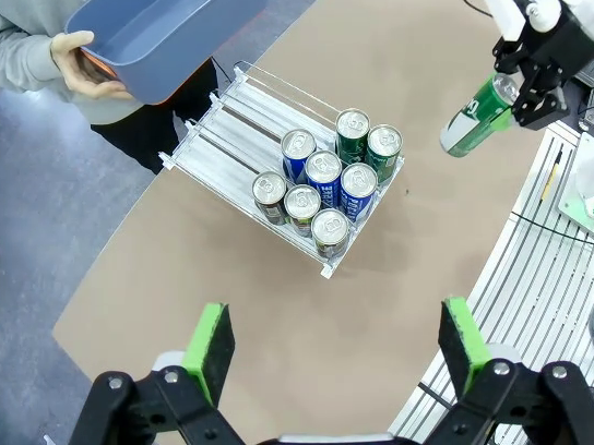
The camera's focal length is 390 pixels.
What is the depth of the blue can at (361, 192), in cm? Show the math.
Physical size ≈ 4.4 cm
Opposite edges: (341, 191), (373, 193)
Size in pixels = √((373 - 341)² + (193 - 191)²) = 32 px
Distance = focal length × physical size / size in pixels = 390 × 4.4 / 32 = 53.6 cm
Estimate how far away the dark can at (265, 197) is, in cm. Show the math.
Physical size ≈ 4.3 cm
Opposite edges: (253, 197), (283, 197)
Size in pixels = 283 - 253 = 30 px
Distance = focal length × physical size / size in pixels = 390 × 4.3 / 30 = 55.9 cm
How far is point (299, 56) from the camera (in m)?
0.792
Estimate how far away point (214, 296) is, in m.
0.623
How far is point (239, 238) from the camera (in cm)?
65.8
